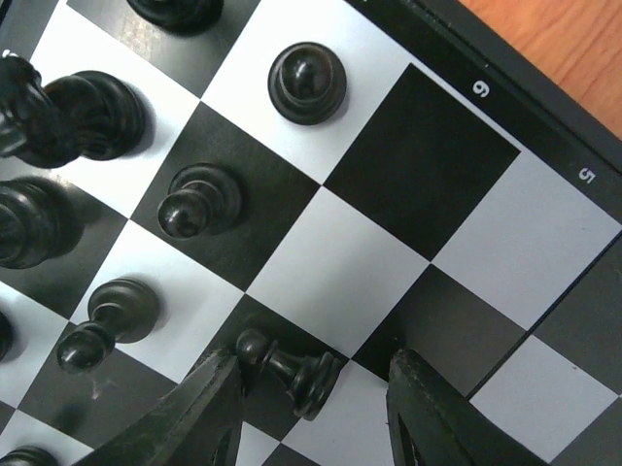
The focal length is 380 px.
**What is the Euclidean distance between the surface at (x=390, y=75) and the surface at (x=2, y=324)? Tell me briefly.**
Around 0.107 m, point to point.

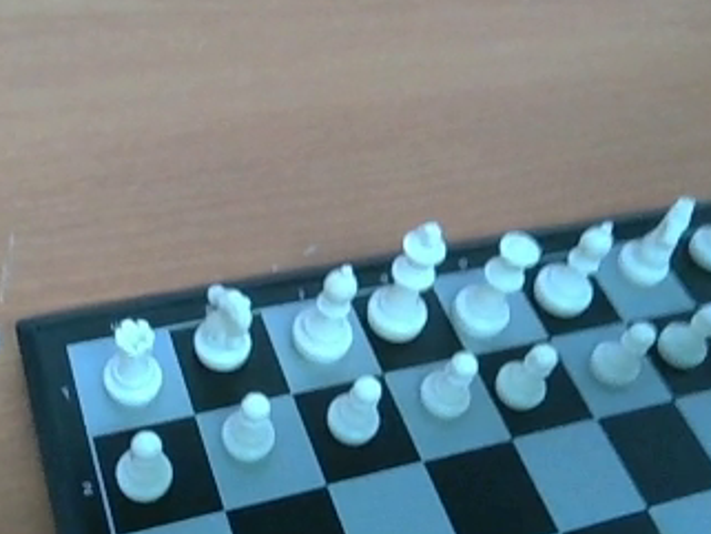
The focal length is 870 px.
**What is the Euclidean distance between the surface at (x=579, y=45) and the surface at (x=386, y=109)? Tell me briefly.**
Around 0.120 m, point to point.

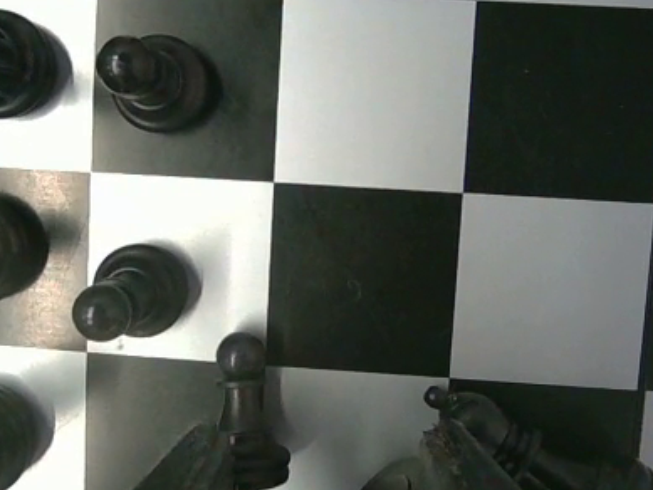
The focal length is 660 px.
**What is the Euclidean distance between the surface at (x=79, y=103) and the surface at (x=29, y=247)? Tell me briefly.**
Around 0.026 m, point to point.

